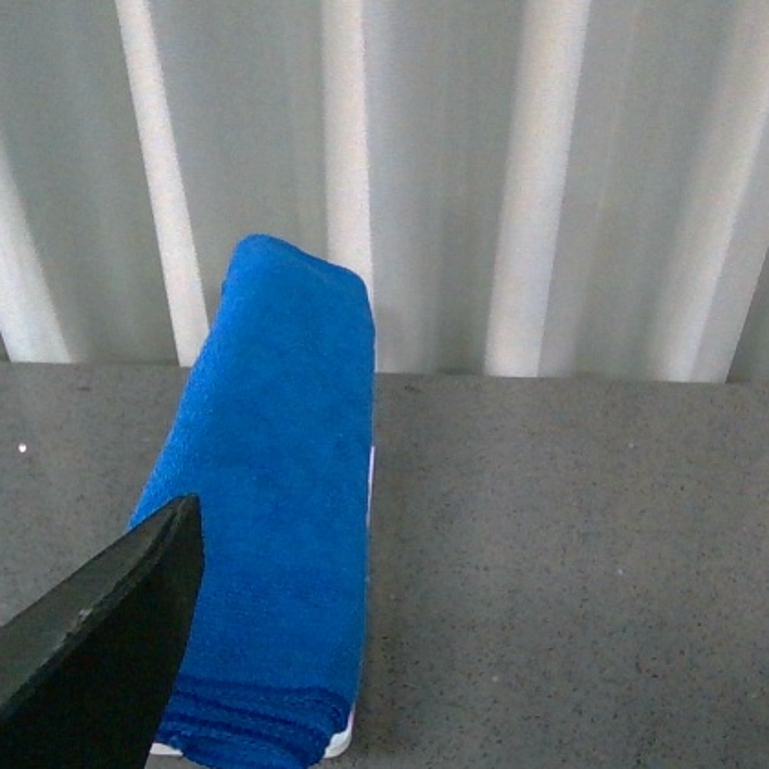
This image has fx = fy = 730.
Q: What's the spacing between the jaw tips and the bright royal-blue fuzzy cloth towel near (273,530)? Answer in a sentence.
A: I estimate 0.223 m.
